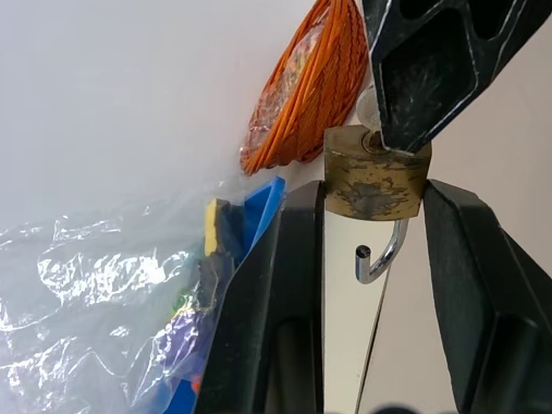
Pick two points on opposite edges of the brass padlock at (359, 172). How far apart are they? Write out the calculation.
Physical size ≈ 2.3 cm
Edge pixels: (325, 164), (423, 187)
Size in pixels = √((423 - 325)² + (187 - 164)²) = 101 px
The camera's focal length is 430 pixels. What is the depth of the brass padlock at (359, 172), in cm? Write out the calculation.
Depth = focal length · physical size / size in pixels = 430 · 2.3 / 101 = 9.8 cm
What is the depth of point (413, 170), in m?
0.10
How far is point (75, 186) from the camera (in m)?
0.56
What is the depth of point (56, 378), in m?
0.44
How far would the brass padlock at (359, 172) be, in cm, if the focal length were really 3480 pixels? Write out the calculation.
Depth = focal length · physical size / size in pixels = 3480 · 2.3 / 101 = 79.2 cm
